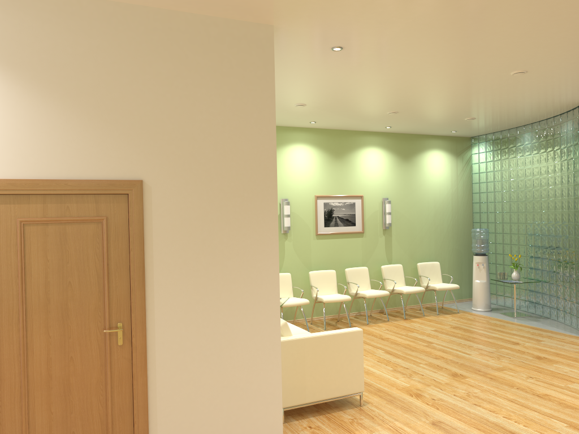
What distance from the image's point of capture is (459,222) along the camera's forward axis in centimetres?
1015

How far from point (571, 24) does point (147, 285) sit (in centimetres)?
392

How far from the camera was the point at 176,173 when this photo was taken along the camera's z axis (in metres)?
3.62

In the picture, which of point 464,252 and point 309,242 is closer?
point 309,242

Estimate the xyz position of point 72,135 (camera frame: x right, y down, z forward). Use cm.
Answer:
(-144, -54, 333)

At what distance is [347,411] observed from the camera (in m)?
4.68

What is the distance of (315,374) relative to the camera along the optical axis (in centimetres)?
458

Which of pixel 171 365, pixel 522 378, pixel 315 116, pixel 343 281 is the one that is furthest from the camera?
pixel 343 281

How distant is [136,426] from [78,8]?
288cm

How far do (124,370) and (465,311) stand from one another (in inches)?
286

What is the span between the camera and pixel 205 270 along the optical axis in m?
3.71

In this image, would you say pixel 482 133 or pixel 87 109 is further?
pixel 482 133

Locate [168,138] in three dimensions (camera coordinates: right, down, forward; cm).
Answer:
(-87, -57, 360)

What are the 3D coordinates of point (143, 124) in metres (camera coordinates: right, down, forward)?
(-1.03, -0.65, 3.53)

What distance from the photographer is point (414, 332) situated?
7.69m

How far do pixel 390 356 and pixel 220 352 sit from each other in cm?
332

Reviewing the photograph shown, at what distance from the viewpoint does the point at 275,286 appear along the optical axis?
3.95 m

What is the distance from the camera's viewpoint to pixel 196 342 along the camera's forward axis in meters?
3.68

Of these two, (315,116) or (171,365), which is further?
(315,116)

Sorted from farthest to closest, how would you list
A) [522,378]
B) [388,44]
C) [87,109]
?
[522,378]
[388,44]
[87,109]

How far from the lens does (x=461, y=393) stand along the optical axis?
510 centimetres

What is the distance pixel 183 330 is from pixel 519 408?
10.6 ft

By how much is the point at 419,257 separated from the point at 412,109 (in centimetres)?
340
